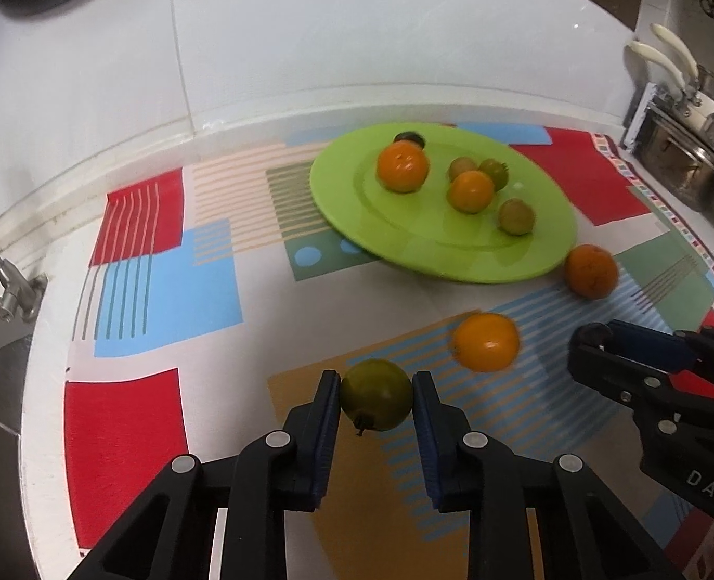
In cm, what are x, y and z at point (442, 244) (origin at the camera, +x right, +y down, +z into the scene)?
(5.5, -3.0, 20.1)

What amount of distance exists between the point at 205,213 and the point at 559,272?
27.9 cm

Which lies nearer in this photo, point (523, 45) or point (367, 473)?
point (367, 473)

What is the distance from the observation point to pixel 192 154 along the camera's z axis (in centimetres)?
25.4

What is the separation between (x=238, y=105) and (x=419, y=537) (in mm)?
345

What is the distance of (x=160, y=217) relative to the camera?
23.1cm

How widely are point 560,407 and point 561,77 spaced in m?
0.447

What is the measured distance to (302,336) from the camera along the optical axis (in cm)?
16.9

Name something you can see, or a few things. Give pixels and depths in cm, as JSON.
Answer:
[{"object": "green fruit", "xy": [376, 395], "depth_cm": 10.7}]

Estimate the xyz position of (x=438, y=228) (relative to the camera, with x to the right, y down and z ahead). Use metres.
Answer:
(0.058, -0.044, 0.219)

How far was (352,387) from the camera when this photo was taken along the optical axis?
11.0 cm

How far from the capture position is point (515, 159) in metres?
0.273

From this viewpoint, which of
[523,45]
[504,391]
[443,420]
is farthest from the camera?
[523,45]

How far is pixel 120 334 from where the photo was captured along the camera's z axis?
0.162 metres

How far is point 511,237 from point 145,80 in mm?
337

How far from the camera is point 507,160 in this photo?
27.3 cm

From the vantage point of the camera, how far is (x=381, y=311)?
0.591 feet
